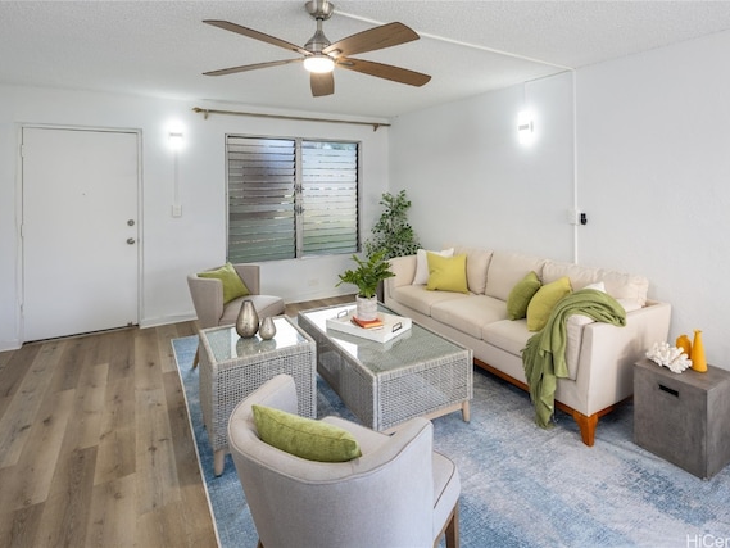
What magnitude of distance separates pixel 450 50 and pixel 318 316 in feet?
6.92

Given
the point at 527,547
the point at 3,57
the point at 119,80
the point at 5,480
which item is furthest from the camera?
the point at 119,80

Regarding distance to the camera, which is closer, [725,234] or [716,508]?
[716,508]

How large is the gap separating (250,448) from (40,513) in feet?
4.81

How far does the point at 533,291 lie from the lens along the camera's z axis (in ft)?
10.3

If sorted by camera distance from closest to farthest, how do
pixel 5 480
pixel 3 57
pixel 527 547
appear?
pixel 527 547, pixel 5 480, pixel 3 57

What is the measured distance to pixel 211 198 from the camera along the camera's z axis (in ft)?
15.9

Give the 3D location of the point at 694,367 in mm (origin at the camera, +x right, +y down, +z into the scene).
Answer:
(1706, 484, 2203)

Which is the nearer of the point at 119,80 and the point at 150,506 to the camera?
the point at 150,506

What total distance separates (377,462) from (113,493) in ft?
5.39

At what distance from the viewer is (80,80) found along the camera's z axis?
12.4 ft

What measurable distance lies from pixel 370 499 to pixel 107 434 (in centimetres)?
215

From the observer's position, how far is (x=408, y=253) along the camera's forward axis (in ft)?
18.0

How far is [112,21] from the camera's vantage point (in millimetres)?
2510

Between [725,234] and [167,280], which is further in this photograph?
[167,280]

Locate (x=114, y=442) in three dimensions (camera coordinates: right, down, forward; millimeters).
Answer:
(-1396, 940, 2505)

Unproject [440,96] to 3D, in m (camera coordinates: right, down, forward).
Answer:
(0.77, -1.79, 4.42)

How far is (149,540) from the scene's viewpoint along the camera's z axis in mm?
1791

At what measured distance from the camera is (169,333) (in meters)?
4.42

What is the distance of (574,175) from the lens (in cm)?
344

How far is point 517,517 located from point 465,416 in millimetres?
789

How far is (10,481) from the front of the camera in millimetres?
2165

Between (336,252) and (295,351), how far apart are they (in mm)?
3465
